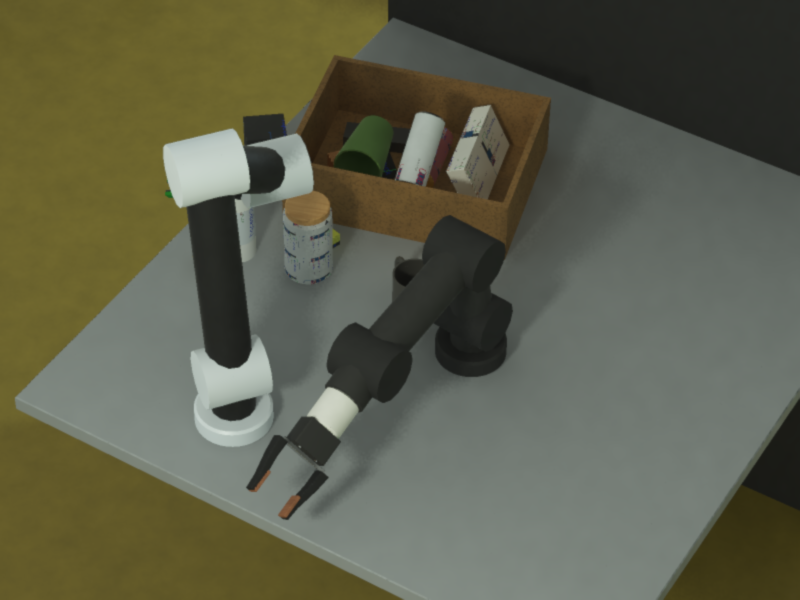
[request] Give the depth of the jar near 308,238 relative to the camera. In feet, please.
[reply] About 13.1ft
[request] Distance of the cup near 366,147 from the lens, in feet?
[reply] About 13.6ft
[request] Point 391,80: less than 29ft from camera? Reply YES or NO.
[reply] YES
[request] What's the camera's distance to point 718,68, in feet?
[reply] About 13.9ft
